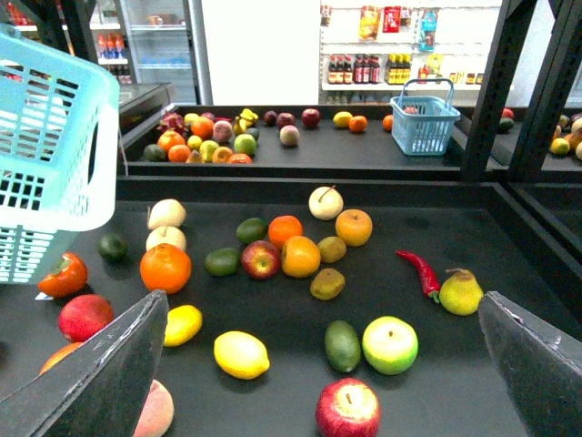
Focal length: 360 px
A guess about which side of the red chili at (426, 274) the smaller yellow oval fruit at (182, 325) is on turned out incorrect. Which side was guessed, left or right? Return JSON.
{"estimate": "right"}
Laying a cloth over one half of the frame, right or left, which half leaves the red chili at (426, 274) covered? Return JSON.
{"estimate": "right"}
Scanning the picture left to right like English text, which would you reach first, the lemon or the red apple at (346, 410)? Return JSON.
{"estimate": "the lemon"}
If you cut out the lemon and the red apple at (346, 410) and pasted them in a row keeping their left-to-right order, which would be leftmost, the red apple at (346, 410) or the lemon? Return JSON.
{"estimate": "the lemon"}
Which has less clearance from the photo's top edge, the green apple at (388, 344) or the red apple at (346, 410)? Return JSON.
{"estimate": "the green apple"}
